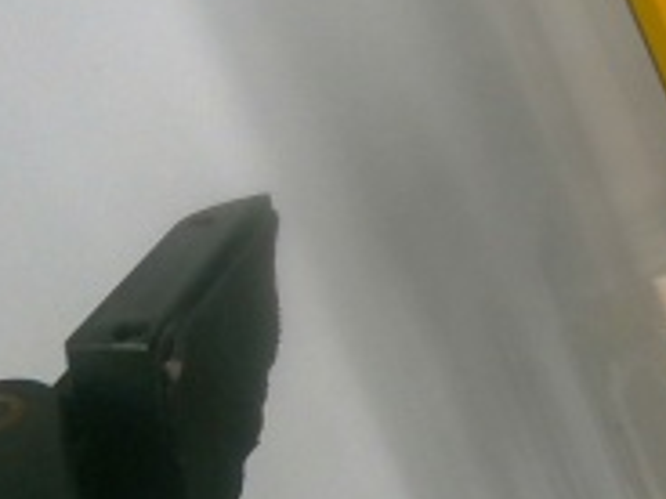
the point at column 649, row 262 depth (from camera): 24.8cm
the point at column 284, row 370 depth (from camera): 24.1cm
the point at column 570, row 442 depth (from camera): 24.6cm
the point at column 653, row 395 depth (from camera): 24.7cm
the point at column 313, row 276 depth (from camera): 24.2cm
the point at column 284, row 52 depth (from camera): 24.2cm
